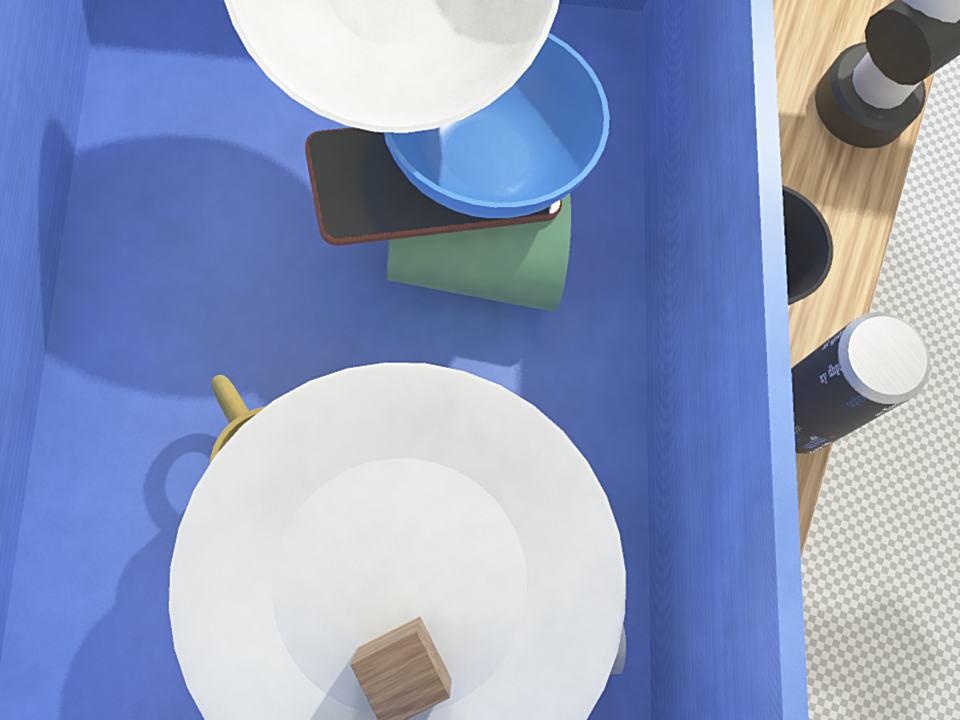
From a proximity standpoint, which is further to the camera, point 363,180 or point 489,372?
point 489,372

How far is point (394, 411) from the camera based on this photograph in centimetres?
61.9

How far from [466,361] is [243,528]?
20.5 centimetres

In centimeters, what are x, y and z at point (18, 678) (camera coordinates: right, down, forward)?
(-26.1, 18.0, 67.0)

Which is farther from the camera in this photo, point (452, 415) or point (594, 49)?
point (594, 49)

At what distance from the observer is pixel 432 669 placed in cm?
58.0

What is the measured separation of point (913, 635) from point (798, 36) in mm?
881

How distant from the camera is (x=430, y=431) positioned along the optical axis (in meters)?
0.622

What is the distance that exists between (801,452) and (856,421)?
82 mm

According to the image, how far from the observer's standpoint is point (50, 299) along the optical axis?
730mm

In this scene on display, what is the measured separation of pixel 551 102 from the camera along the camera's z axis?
2.265ft

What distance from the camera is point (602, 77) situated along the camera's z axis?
0.830 m

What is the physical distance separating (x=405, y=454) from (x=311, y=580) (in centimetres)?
8.2

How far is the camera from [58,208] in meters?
0.735

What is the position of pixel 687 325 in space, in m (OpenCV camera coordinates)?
(0.119, -0.020, 0.681)

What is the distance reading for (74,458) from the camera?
0.710 m

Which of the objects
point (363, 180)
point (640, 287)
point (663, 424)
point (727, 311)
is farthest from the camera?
point (640, 287)
